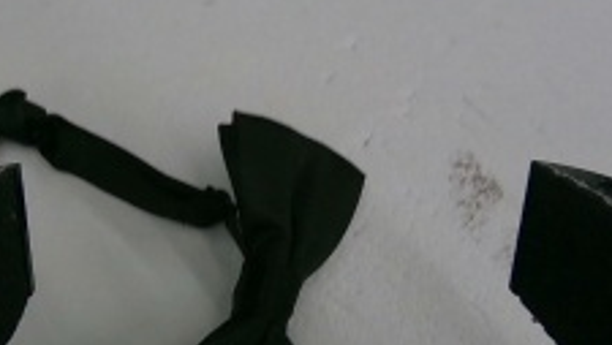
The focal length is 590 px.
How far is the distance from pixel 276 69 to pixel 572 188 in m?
0.141

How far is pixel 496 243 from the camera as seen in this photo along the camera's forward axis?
0.195 meters

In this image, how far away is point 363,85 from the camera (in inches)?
8.52

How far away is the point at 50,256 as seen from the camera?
0.531 feet

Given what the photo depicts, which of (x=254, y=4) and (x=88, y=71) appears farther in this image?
(x=254, y=4)

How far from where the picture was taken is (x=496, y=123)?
8.63 inches

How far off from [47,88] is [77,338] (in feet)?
0.281

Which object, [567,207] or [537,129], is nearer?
[567,207]

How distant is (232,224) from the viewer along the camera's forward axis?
174 mm

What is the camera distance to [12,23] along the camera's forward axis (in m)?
0.199

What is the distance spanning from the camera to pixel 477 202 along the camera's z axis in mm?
201

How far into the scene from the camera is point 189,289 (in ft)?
0.547

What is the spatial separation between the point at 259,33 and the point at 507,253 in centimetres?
11.3

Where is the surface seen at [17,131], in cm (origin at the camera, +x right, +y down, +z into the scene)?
(-8.9, -1.3, 17.1)

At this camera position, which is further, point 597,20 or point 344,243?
point 597,20

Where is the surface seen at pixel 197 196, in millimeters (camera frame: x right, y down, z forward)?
(-33, 7, 173)
